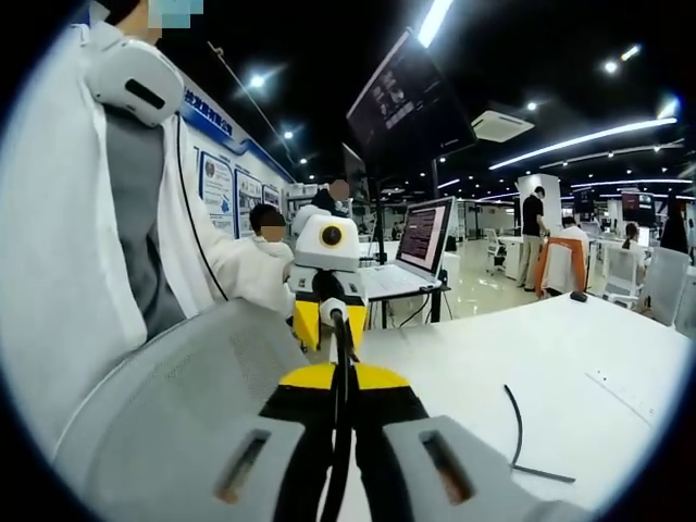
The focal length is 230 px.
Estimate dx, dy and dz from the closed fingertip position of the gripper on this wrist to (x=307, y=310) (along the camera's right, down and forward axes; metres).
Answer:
(-0.046, -0.013, 0.100)

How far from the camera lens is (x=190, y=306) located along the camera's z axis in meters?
0.264

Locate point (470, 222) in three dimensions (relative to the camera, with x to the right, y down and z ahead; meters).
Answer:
(2.927, -0.947, 4.904)

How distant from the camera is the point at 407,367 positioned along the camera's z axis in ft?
1.555

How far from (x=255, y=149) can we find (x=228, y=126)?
0.853 m

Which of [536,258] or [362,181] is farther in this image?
[536,258]

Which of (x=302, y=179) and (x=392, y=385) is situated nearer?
(x=392, y=385)

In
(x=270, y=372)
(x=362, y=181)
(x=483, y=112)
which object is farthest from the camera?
(x=483, y=112)

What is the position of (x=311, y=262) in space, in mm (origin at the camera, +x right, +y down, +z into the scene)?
(-44, 1, 274)

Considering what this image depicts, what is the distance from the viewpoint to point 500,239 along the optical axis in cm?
366.5

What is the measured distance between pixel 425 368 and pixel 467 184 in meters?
5.529

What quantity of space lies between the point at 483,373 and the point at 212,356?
507 millimetres

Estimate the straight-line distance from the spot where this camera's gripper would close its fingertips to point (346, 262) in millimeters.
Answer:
165

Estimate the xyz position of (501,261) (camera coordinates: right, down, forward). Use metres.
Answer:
(2.988, -0.004, 3.749)

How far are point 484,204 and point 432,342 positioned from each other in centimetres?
559.4

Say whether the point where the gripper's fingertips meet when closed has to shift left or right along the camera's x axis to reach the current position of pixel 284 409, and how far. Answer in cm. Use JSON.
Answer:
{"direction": "left", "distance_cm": 2.6}

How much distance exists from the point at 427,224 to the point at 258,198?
300.8cm

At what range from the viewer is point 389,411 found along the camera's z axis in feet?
0.217

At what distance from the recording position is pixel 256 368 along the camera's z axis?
293 mm

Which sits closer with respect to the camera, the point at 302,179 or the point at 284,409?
the point at 284,409

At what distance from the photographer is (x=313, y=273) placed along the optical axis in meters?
0.270

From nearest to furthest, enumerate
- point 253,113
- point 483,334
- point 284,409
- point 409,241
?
point 284,409
point 483,334
point 409,241
point 253,113

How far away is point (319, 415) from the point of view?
0.064 metres

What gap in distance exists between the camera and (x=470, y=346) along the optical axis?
0.512 m

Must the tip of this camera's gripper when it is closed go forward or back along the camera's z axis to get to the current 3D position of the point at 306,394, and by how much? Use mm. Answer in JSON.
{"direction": "back", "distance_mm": 49}

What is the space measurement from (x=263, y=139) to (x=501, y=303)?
4.116m

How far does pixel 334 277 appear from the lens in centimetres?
27.2
